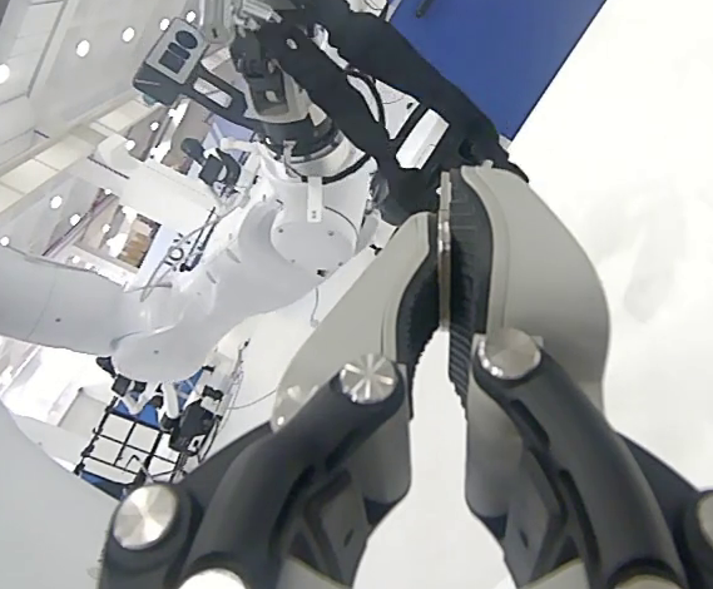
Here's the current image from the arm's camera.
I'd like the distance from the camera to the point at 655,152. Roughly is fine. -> about 51 cm
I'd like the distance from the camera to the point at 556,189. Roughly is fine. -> about 66 cm
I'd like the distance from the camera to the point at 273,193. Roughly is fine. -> about 51 cm
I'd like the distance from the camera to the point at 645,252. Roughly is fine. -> about 47 cm
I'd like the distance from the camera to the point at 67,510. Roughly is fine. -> about 49 cm
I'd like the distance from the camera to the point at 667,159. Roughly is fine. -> about 49 cm
